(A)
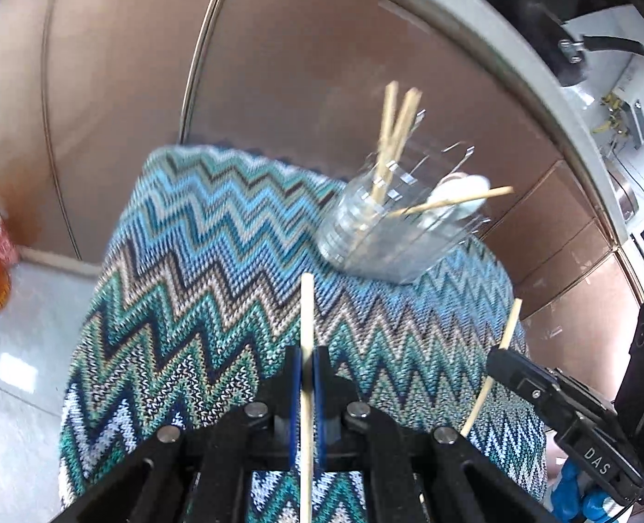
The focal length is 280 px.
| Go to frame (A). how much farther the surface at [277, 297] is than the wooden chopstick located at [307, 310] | 12.6 centimetres. |
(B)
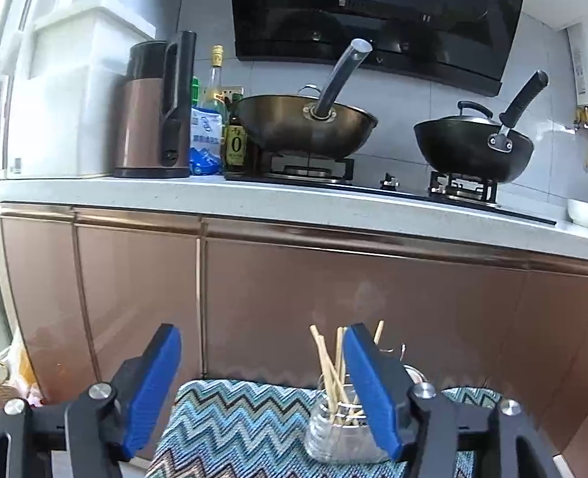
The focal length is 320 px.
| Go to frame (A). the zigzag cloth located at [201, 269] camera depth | 23.0 centimetres. |
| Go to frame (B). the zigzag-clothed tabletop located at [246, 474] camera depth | 32.4 centimetres. |
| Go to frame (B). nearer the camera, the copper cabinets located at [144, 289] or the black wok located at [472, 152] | The copper cabinets. |
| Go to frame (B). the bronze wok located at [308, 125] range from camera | 58.9 centimetres. |
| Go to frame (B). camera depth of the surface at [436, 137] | 63.4 centimetres. |
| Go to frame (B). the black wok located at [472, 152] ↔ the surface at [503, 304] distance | 32.2 centimetres. |
